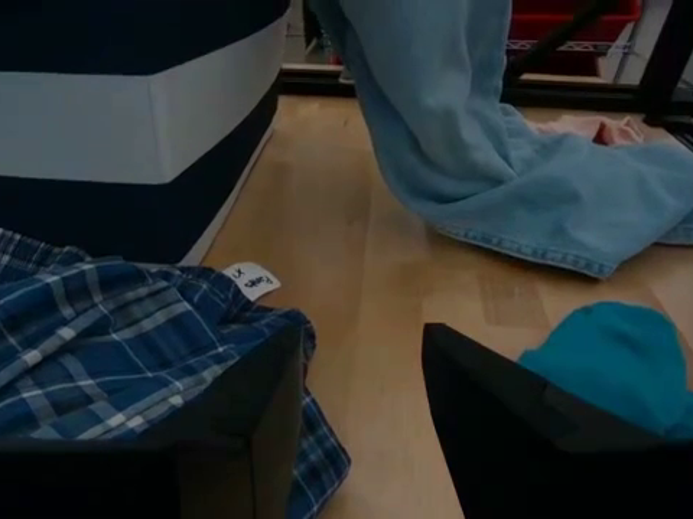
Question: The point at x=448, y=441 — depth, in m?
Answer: ~0.092 meters.

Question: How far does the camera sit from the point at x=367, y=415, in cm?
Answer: ~25.3 centimeters.

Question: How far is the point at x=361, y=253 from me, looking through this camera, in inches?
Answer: ~14.8 inches.

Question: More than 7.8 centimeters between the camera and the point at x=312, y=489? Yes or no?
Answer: Yes.

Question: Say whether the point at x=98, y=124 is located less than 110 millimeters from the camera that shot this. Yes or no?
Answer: No.

